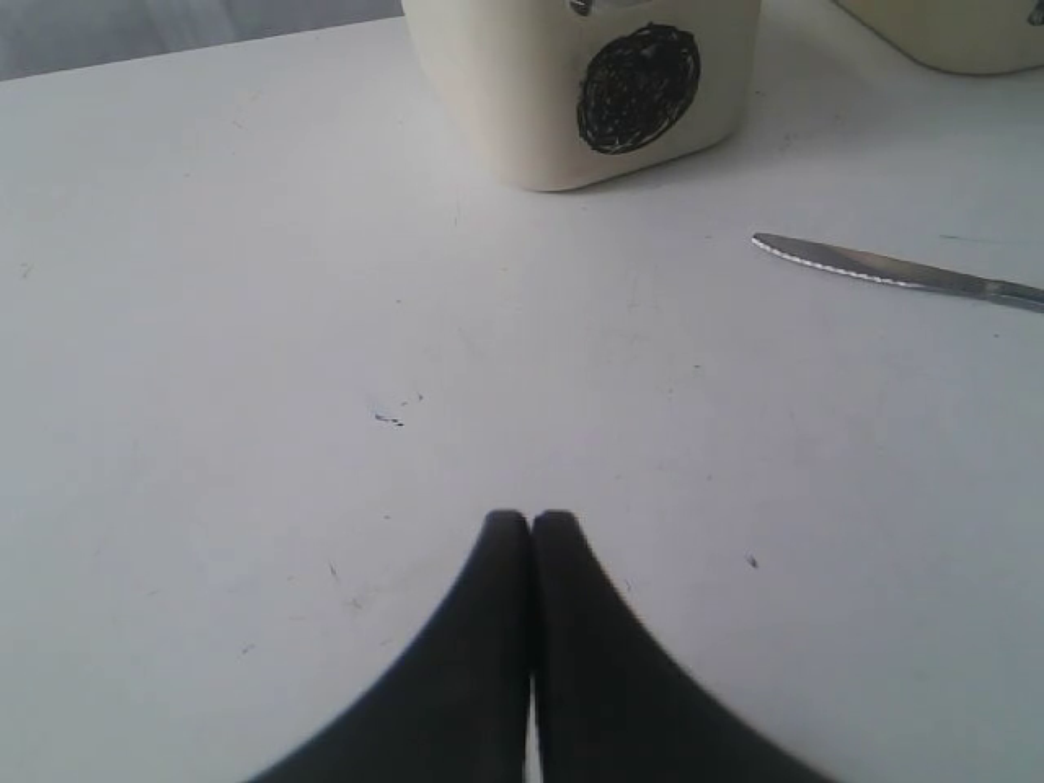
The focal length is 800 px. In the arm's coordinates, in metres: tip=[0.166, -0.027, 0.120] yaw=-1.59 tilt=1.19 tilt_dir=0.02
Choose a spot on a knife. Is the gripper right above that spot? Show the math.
Knife: pixel (845, 261)
Where the gripper would land: below the image
Error right in the image ≈ 0.133 m
Error up in the image ≈ 0.226 m
Image right, in the arm's axes = (cos(yaw), sin(yaw)) = (cos(-1.59), sin(-1.59)) = (-0.019, -1.000)
Image up, in the arm's axes = (-sin(yaw), cos(yaw)) = (1.000, -0.019)
Move = error right × image right + error up × image up = 0.133 × (-0.019, -1.000) + 0.226 × (1.000, -0.019) = (0.223, -0.137) m
Target = tip + move = (0.166, -0.027) + (0.223, -0.137) = (0.389, -0.164) m
Distance to move = √(0.223² + (-0.137)²) = 0.262 m
Lined up (within 0.02 m)? 0.262 ≥ 0.02, so no
